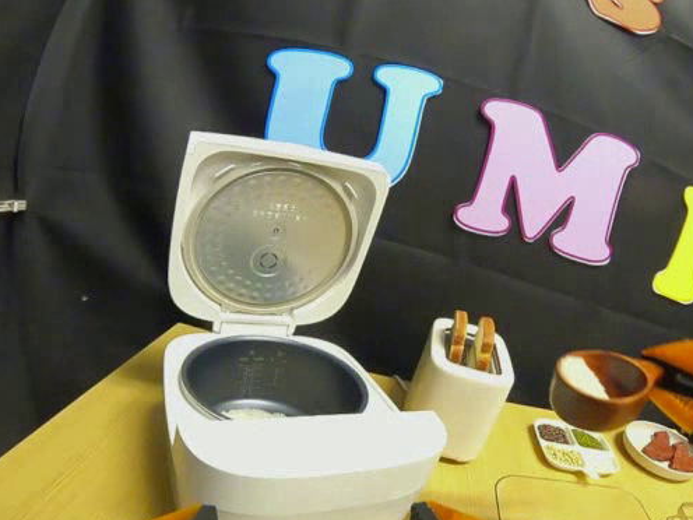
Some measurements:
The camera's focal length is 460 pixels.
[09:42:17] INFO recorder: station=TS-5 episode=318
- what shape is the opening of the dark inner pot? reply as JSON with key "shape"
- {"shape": "round"}
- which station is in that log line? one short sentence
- The station is TS-5.
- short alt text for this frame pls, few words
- Open rice cooker beside a toaster
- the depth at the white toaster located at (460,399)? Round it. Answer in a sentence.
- From the viewpoint of this photo, the white toaster located at (460,399) is 54 cm away.
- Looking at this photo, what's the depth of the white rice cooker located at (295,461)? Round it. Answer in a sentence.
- From where the picture was taken, the white rice cooker located at (295,461) is about 27 cm away.
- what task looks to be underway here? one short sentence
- It looks like rice is being added to the cooker from a brown bowl.
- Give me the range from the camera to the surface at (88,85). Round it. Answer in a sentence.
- The range from the camera to the surface at (88,85) is 75 cm.
